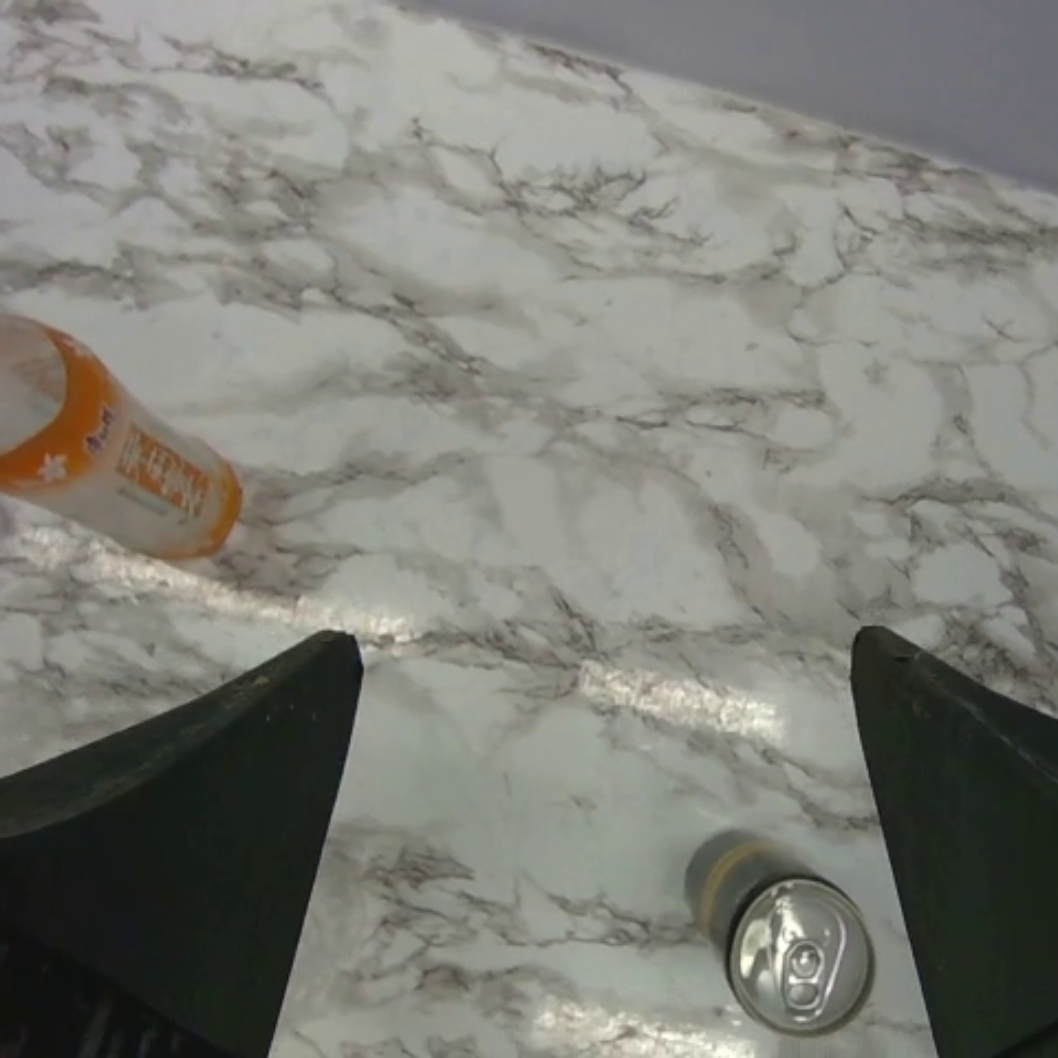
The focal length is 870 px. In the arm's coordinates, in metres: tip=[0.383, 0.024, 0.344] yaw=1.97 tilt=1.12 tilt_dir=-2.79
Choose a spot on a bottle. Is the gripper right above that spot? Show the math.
Bottle: pixel (29, 417)
Where the gripper would land: (571, 722)
Error right in the picture ≈ -0.191 m
Error up in the picture ≈ 0.098 m
Picture right, in the arm's axes = (cos(yaw), sin(yaw)) = (cos(1.97), sin(1.97)) = (-0.389, 0.921)
Picture up, in the arm's axes = (-sin(yaw), cos(yaw)) = (-0.921, -0.389)
Move = error right · picture right + error up · picture up = -0.191 · (-0.389, 0.921) + 0.098 · (-0.921, -0.389) = (-0.016, -0.214) m
Goal = tip + move = (0.383, 0.024) + (-0.016, -0.214) = (0.367, -0.190) m
Length of the move = √((-0.016)² + (-0.214)²) = 0.215 m
Lined up (within 0.02 m)? 0.215 ≥ 0.02, so no
